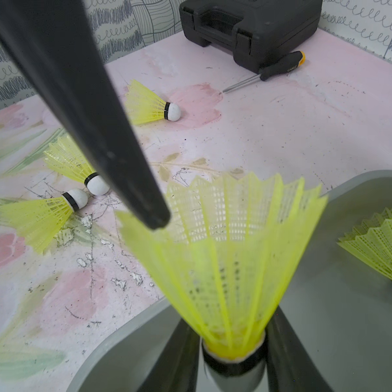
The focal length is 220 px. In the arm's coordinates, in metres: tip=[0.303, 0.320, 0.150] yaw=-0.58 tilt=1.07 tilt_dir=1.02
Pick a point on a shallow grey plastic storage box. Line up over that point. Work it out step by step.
Shallow grey plastic storage box: pixel (360, 321)
Going straight down, the gripper lands at: (238, 337)
Gap right in the image ≈ 0.112 m
Gap up in the image ≈ 0.011 m
Image right, in the arm's axes = (cos(yaw), sin(yaw)) = (cos(-0.58), sin(-0.58)) = (0.836, -0.548)
Image up, in the arm's axes = (-sin(yaw), cos(yaw)) = (0.548, 0.836)
Move = gap right × image right + gap up × image up = 0.112 × (0.836, -0.548) + 0.011 × (0.548, 0.836) = (0.100, -0.052) m
Target = tip + move = (0.303, 0.320) + (0.100, -0.052) = (0.403, 0.268) m
Length of the move = √(0.100² + (-0.052)²) = 0.113 m
Lined up before moving (within 0.02 m)? 0.113 ≥ 0.02, so no
